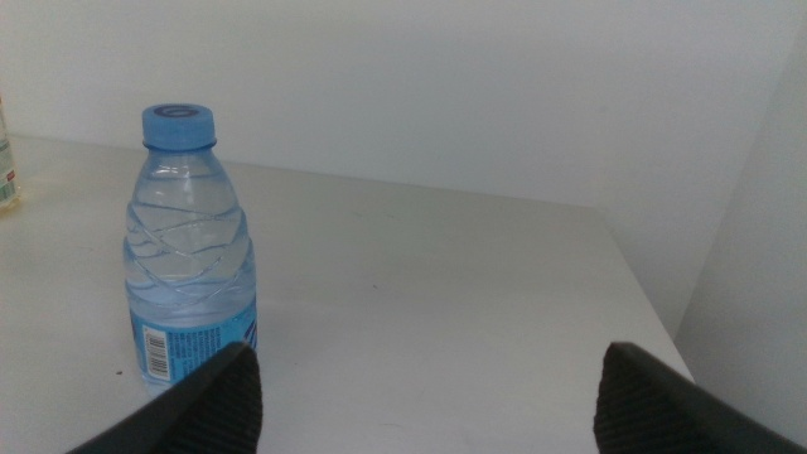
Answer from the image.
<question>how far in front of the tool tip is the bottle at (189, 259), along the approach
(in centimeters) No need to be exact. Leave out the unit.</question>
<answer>16</answer>
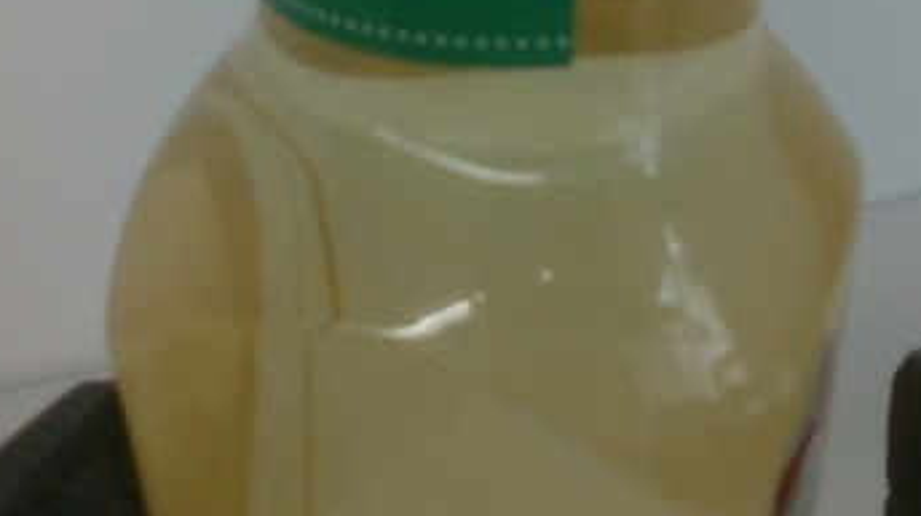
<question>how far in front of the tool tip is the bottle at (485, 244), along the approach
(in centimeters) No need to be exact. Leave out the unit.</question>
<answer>18</answer>
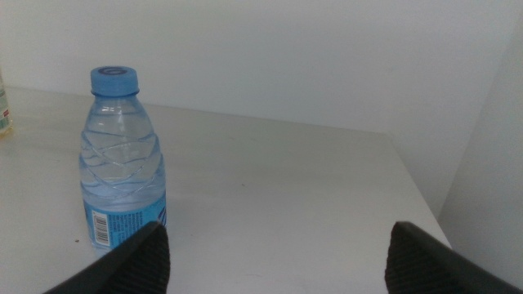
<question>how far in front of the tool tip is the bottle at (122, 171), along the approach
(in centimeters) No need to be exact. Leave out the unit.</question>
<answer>16</answer>
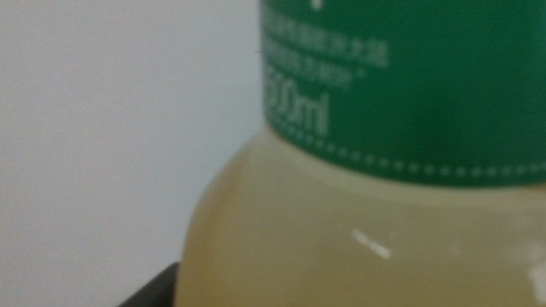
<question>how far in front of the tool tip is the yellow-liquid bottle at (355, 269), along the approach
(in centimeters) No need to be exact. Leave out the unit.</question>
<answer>15</answer>
